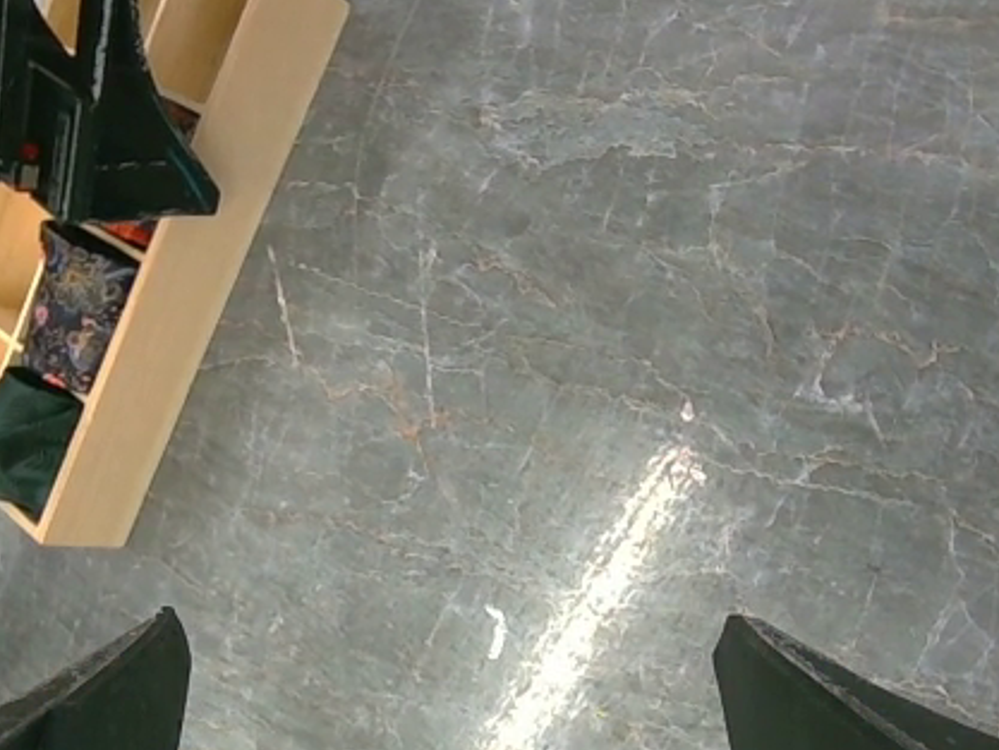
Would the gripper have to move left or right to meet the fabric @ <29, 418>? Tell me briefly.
The fabric @ <29, 418> lies to the gripper's left.
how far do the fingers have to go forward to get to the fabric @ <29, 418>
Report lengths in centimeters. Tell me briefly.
Measured along the approach axis, the fingertips are short of the fabric @ <29, 418> by 25.9cm.
